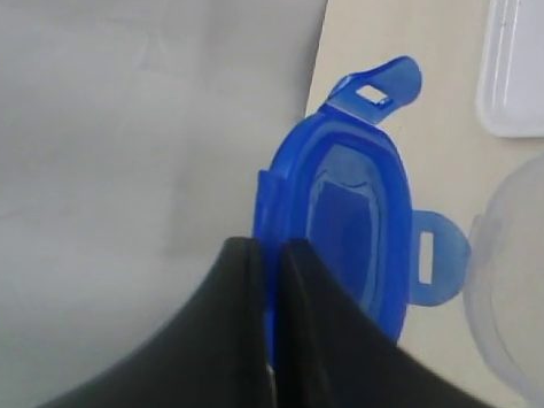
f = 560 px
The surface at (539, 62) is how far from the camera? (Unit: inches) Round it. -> Maybe 14 in.
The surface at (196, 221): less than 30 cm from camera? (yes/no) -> no
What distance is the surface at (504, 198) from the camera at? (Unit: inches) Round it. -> 15 in.
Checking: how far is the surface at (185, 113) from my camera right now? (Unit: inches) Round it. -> Roughly 21 in.
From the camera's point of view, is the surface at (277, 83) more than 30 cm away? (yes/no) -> yes
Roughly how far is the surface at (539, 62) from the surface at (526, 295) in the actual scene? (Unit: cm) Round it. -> My estimate is 15 cm.
